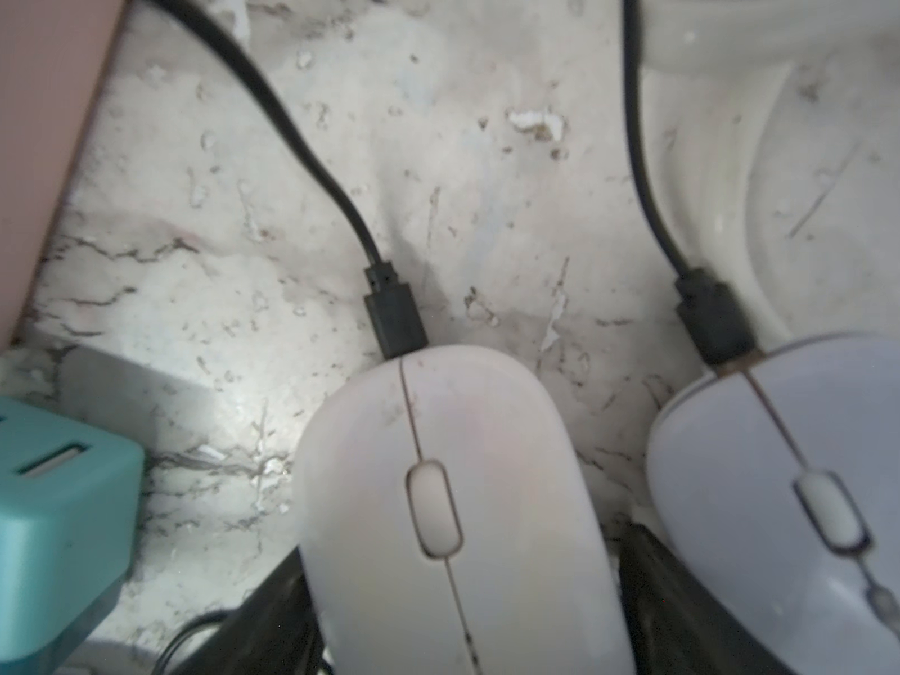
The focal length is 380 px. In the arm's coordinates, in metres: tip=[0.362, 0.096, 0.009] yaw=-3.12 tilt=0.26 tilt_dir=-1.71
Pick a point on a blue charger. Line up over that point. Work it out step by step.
Blue charger: at (32, 481)
Spot straight below the gripper: (470, 543)
Gap right in the picture: about -0.083 m
Gap up in the picture: about 0.029 m
Picture right, in the arm's axes = (cos(yaw), sin(yaw)) = (cos(-3.12), sin(-3.12)) = (-1.000, -0.022)
Picture up, in the arm's axes = (-sin(yaw), cos(yaw)) = (0.022, -1.000)
Move = gap right * picture right + gap up * picture up = -0.083 * (-1.000, -0.022) + 0.029 * (0.022, -1.000) = (0.084, -0.027) m
New position = tip + move = (0.362, 0.096) + (0.084, -0.027) = (0.446, 0.069) m
Length of the move = sqrt(0.084^2 + (-0.027)^2) = 0.088 m
Already lined up (within 0.02 m)? 0.088 >= 0.02, so no
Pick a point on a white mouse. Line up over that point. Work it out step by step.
White mouse: at (827, 462)
Spot straight below the gripper: (470, 543)
Gap right in the picture: about 0.061 m
Gap up in the picture: about 0.036 m
Picture right, in the arm's axes = (cos(yaw), sin(yaw)) = (cos(-3.12), sin(-3.12)) = (-1.000, -0.022)
Picture up, in the arm's axes = (-sin(yaw), cos(yaw)) = (0.022, -1.000)
Move = gap right * picture right + gap up * picture up = 0.061 * (-1.000, -0.022) + 0.036 * (0.022, -1.000) = (-0.060, -0.037) m
New position = tip + move = (0.362, 0.096) + (-0.060, -0.037) = (0.302, 0.059) m
Length of the move = sqrt((-0.060)^2 + (-0.037)^2) = 0.070 m
Already lined up (within 0.02 m)? 0.070 >= 0.02, so no
